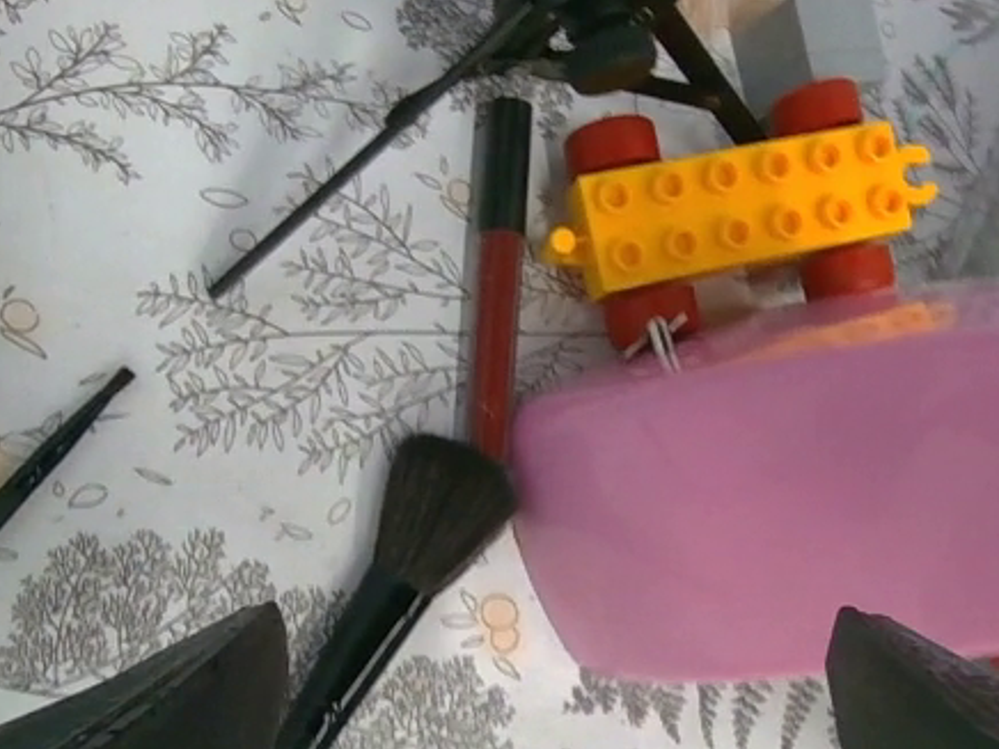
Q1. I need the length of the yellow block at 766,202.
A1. I'd say 108 millimetres.

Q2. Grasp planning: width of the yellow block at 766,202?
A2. It measures about 32 millimetres.

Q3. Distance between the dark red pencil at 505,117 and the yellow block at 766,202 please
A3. Around 77 millimetres.

